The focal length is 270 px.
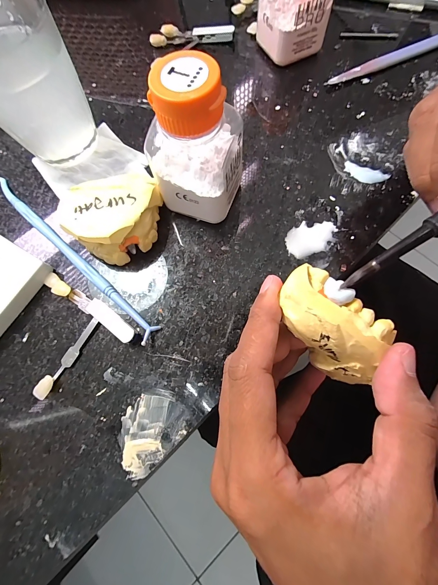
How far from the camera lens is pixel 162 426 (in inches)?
5.15

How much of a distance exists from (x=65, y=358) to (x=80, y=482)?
0.06 m

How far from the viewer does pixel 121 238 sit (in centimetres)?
14.3

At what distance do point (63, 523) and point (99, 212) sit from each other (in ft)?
0.49

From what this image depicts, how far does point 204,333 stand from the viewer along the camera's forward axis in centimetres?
14.5

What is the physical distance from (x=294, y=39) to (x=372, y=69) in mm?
62

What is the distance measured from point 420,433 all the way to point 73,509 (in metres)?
0.15

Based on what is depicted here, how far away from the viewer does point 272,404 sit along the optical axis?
100mm

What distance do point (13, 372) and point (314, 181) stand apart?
209 millimetres

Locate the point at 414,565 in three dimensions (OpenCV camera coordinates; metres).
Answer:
(0.064, 0.089, 0.087)

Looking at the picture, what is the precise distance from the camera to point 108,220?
0.467 ft

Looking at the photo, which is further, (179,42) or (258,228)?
(179,42)

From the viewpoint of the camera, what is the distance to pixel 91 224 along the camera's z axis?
14.2cm

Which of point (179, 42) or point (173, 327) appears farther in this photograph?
point (179, 42)

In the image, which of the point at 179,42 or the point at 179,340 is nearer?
the point at 179,340

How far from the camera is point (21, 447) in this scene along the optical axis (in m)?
0.13

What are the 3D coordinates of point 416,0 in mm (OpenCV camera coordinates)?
(157, -232, 212)

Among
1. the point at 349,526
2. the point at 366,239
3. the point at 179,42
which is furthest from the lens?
the point at 179,42

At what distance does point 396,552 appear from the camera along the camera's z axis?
8.8 centimetres

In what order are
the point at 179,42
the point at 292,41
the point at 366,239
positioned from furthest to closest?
1. the point at 179,42
2. the point at 292,41
3. the point at 366,239

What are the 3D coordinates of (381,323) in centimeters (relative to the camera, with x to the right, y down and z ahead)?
(6.9, 1.3, 11.3)

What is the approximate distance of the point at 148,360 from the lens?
5.57 inches

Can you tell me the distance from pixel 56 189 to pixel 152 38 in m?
0.15
